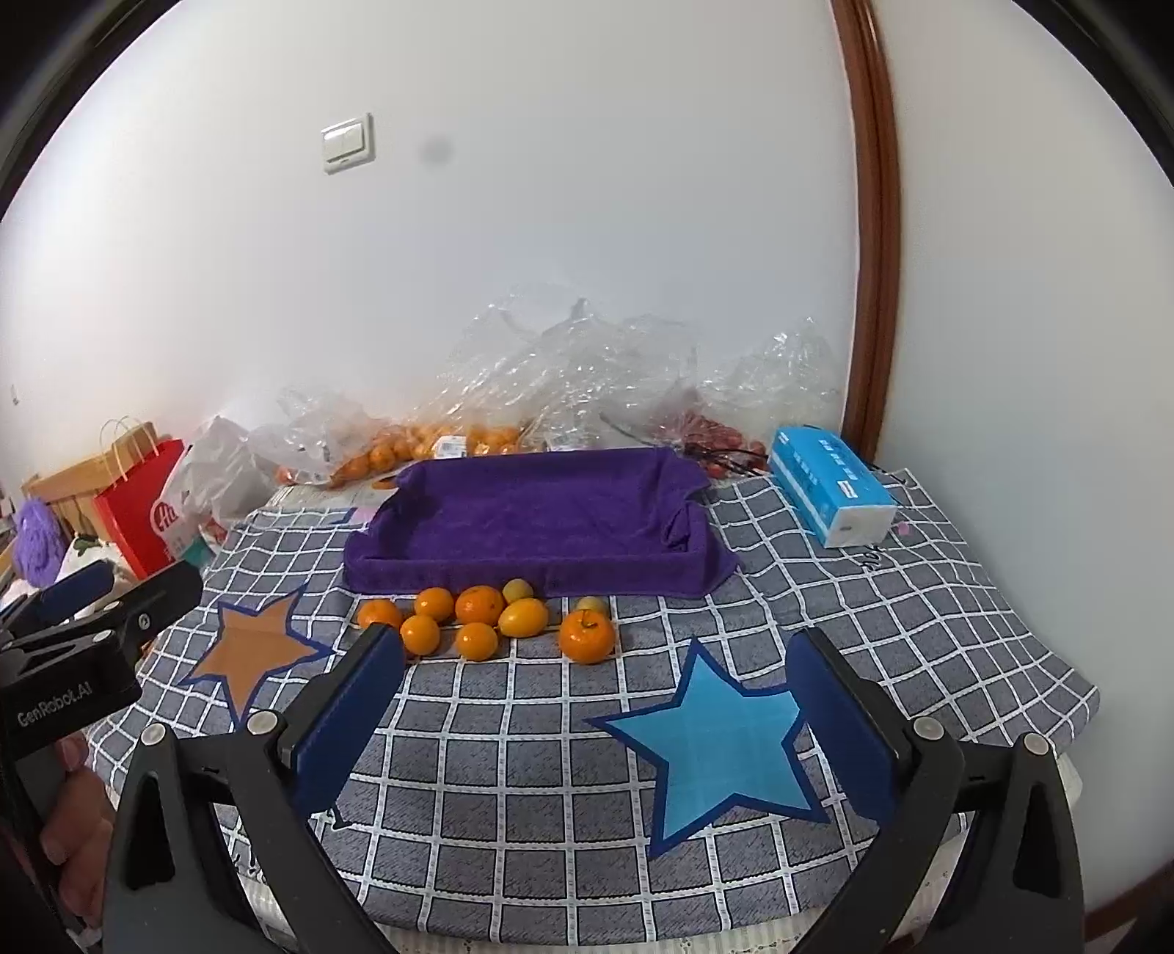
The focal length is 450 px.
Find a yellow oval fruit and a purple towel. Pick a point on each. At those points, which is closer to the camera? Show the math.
Yellow oval fruit: pixel (527, 614), depth ≈ 35.7 cm
Purple towel: pixel (577, 521), depth ≈ 49.3 cm
Depths: 35.7 < 49.3
Answer: yellow oval fruit
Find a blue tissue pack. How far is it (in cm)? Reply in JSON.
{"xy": [837, 498], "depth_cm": 40.1}
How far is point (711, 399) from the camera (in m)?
0.634
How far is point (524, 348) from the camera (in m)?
0.600
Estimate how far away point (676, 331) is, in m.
0.462
